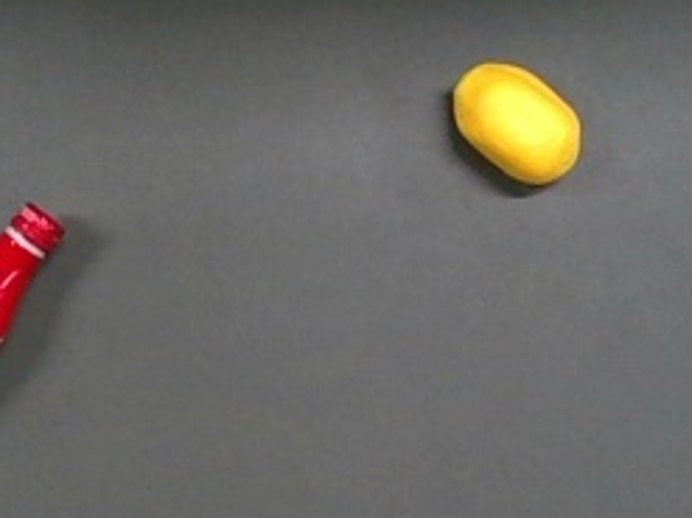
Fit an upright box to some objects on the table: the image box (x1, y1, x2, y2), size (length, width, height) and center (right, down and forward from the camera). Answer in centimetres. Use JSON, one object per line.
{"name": "yellow lemon", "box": [454, 62, 583, 185], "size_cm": [7.8, 5.2, 5.5], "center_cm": [9.7, -7.7, 63.5]}

